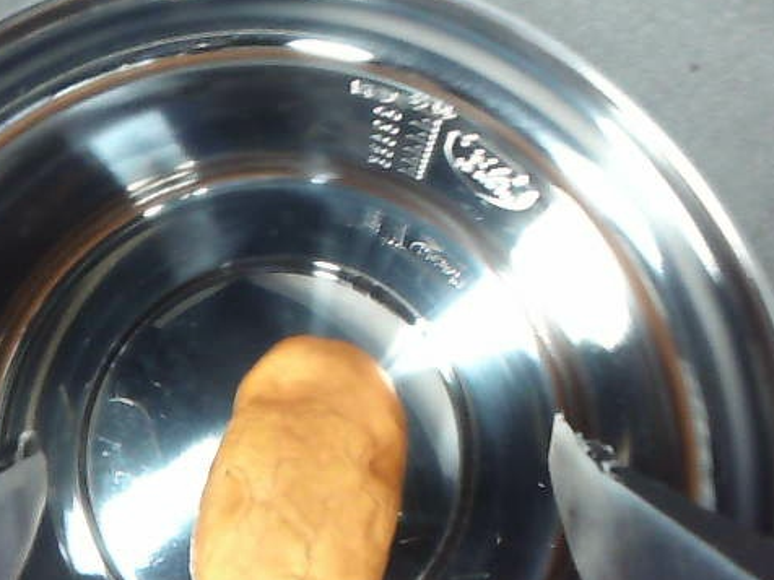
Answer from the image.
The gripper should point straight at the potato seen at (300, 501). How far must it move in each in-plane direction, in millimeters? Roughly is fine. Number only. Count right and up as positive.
(-1, -35)
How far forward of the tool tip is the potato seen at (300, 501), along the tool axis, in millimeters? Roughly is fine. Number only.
35
